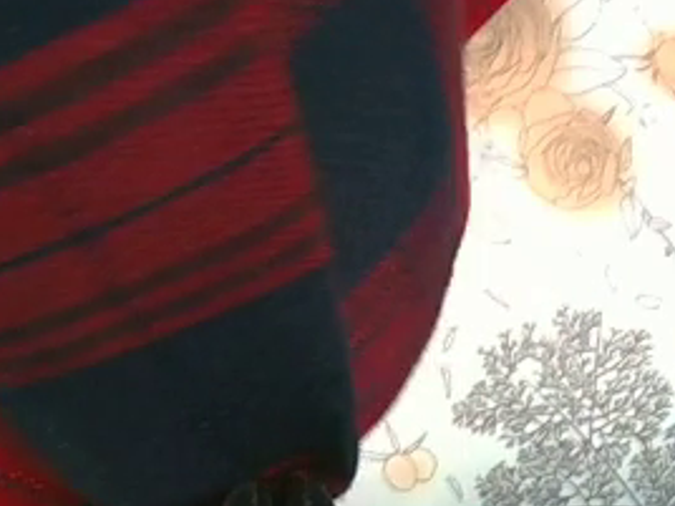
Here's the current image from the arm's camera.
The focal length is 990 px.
<question>Tell me the distance between the surface at x=651, y=409 and the surface at x=207, y=411. A rough figure will do.</question>
<answer>about 18 cm</answer>
<question>Tell me the distance between the surface at x=671, y=449 and the surface at x=522, y=162. A rough figure will do.</question>
<answer>about 9 cm</answer>
<question>Give me the depth of the surface at x=522, y=162. A rough figure will do.</question>
<answer>about 28 cm</answer>
<question>Between the surface at x=535, y=247 and the surface at x=238, y=484, how far is it? A rough figure will do.</question>
<answer>about 16 cm</answer>
<question>Which is more close to camera, the surface at x=207, y=411 or the surface at x=651, y=409?</question>
<answer>the surface at x=207, y=411</answer>
<question>Which one is less deep in the scene, the surface at x=671, y=449 or the surface at x=238, y=484?</question>
<answer>the surface at x=238, y=484</answer>
<question>camera to the surface at x=673, y=1 distance pls
A rough figure will do.</question>
<answer>about 28 cm</answer>
<question>Looking at this photo, what's the depth of the surface at x=535, y=247? A rough figure will do.</question>
<answer>about 28 cm</answer>
